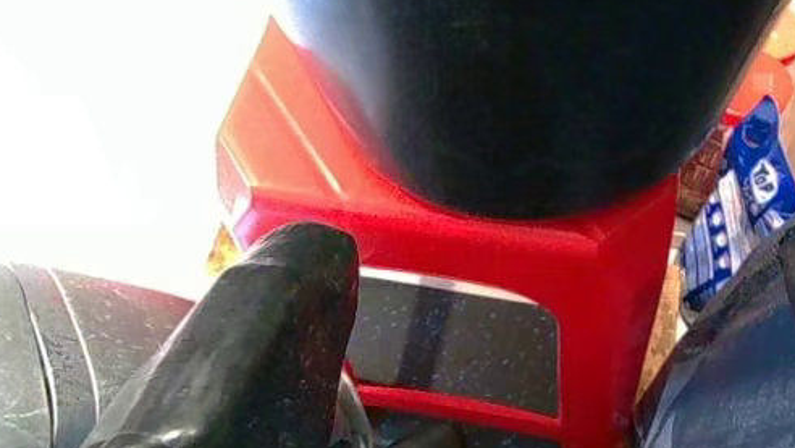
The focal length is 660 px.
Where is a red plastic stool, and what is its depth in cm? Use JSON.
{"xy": [293, 164], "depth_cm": 36.7}
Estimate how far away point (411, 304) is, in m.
0.77
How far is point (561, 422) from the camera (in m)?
0.56
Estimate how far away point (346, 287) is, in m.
0.09
